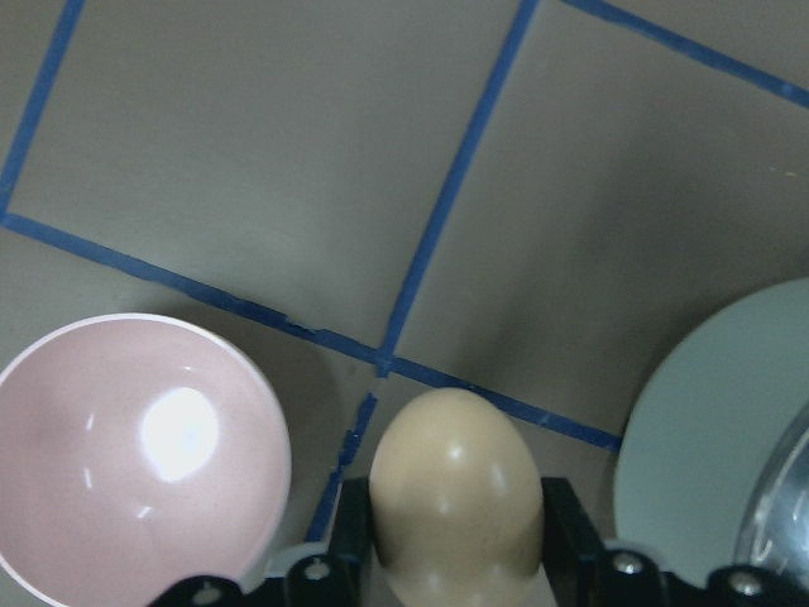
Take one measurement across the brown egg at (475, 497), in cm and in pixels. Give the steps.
Real span ~ 4.1 cm
Edge pixels: (371, 497), (540, 497)
Span in pixels = 540 - 371 = 169 px
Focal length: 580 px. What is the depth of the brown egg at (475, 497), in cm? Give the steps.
Distance from the camera = focal length * real span / span in pixels = 580 * 4.1 / 169 = 14.1 cm
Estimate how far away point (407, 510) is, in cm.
13.6
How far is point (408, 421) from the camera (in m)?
0.147
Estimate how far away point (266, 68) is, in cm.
33.5
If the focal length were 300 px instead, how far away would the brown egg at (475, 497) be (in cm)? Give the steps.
Distance from the camera = focal length * real span / span in pixels = 300 * 4.1 / 169 = 7.3 cm
